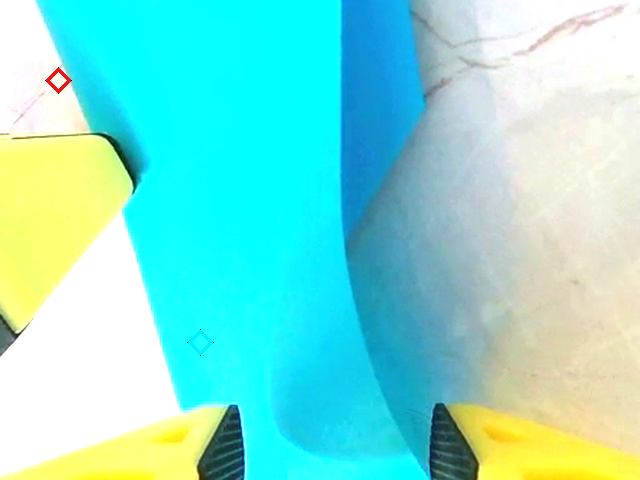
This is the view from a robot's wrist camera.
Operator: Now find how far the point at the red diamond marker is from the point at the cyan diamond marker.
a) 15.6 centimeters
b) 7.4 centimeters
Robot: b
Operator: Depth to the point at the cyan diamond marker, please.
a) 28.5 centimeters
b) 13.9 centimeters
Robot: b
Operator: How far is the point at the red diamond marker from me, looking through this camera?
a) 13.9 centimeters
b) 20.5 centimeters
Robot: a
